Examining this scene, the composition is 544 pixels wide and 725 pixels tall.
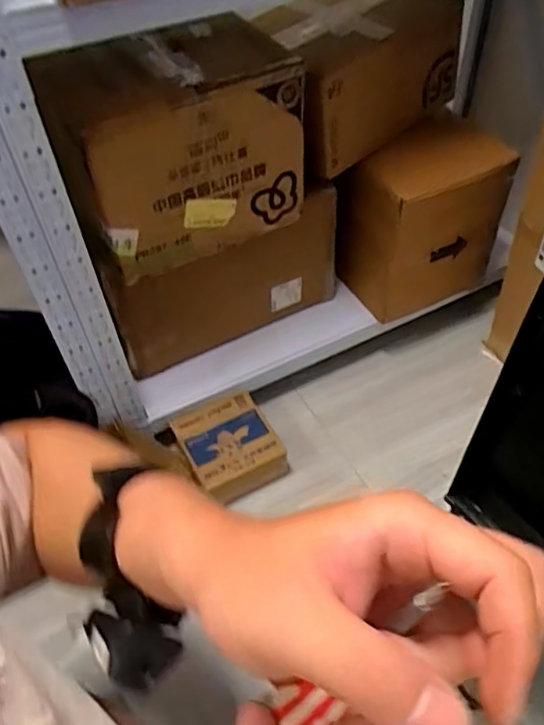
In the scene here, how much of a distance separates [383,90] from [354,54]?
0.106 metres

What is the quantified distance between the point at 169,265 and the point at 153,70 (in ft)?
1.104

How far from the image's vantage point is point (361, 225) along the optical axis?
132.3 centimetres

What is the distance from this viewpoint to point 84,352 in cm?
113.0

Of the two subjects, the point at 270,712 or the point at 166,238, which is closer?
the point at 270,712

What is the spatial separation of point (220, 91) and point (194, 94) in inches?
1.62

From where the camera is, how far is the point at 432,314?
5.060ft

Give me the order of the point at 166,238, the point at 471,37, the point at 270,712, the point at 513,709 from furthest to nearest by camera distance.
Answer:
the point at 471,37, the point at 166,238, the point at 270,712, the point at 513,709

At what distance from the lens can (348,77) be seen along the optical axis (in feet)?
3.693

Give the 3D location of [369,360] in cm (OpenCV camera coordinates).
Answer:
(26.8, -0.5, 162.0)

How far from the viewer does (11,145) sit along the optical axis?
83.7 cm

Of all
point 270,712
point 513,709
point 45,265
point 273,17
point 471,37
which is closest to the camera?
point 513,709

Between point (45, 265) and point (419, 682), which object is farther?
point (45, 265)

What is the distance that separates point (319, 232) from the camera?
4.442ft

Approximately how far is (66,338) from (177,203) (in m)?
0.312

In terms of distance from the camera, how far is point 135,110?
3.241ft

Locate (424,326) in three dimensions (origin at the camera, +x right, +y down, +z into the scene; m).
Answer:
(0.403, -0.093, 1.563)

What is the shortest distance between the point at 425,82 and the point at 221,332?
692mm

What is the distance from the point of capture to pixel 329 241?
1375 mm

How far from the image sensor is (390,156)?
4.057 ft

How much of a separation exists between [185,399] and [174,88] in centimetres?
65.5

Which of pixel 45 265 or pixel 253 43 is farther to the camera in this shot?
pixel 253 43

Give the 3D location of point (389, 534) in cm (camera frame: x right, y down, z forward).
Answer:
(3.9, 5.7, 19.5)
